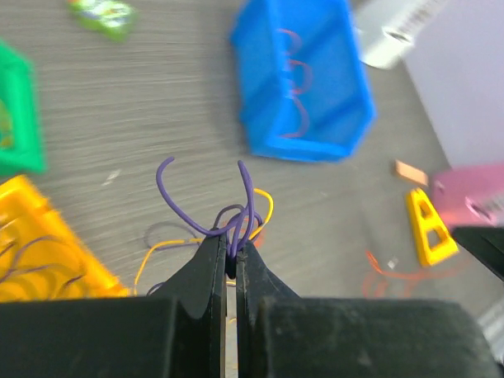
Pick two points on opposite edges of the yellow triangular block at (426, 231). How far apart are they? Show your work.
Real span ≈ 12.4 cm
Endpoints: (407, 196), (441, 259)
Span in the image = √((441 - 407)² + (259 - 196)²) = 72 px
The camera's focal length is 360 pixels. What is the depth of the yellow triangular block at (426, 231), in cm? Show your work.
Distance from the camera = focal length · real span / span in the image = 360 · 12.4 / 72 = 62.0 cm
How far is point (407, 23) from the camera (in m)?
0.65
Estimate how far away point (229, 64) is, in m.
0.54
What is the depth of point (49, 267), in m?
0.34
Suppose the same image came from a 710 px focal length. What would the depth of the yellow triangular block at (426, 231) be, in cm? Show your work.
Distance from the camera = focal length · real span / span in the image = 710 · 12.4 / 72 = 122.3 cm
